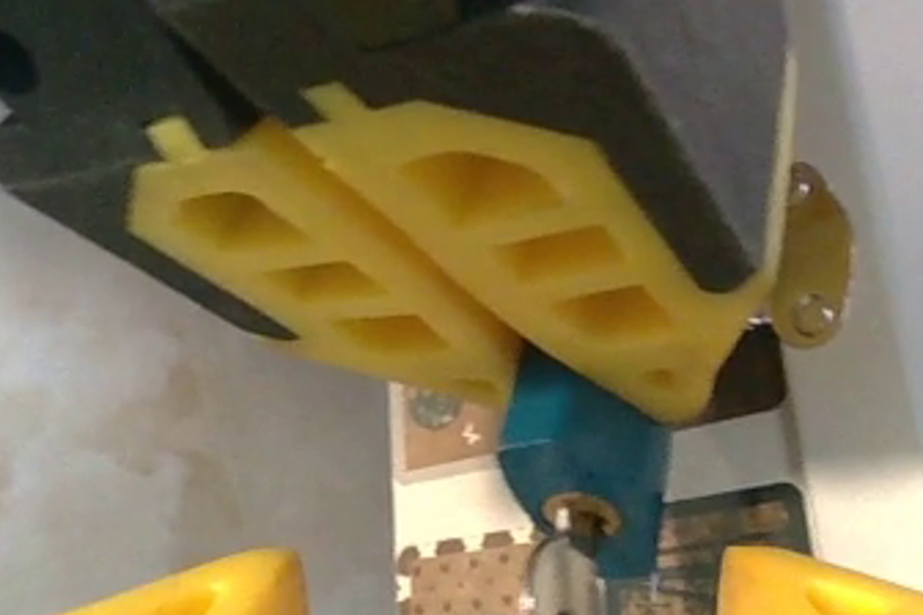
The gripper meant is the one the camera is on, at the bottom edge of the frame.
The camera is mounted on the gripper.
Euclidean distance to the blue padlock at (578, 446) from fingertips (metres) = 0.02
